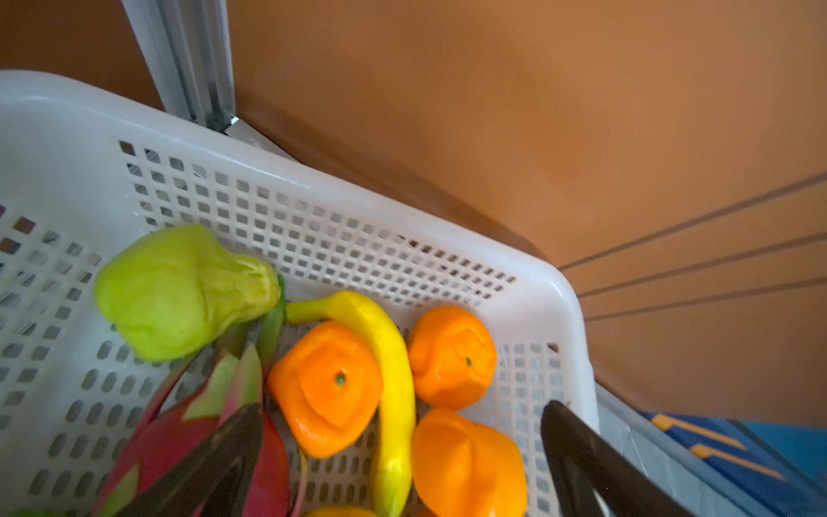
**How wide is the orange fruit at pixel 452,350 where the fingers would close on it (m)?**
approx. 0.07 m

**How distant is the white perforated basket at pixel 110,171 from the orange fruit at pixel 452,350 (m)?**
approx. 0.24 m

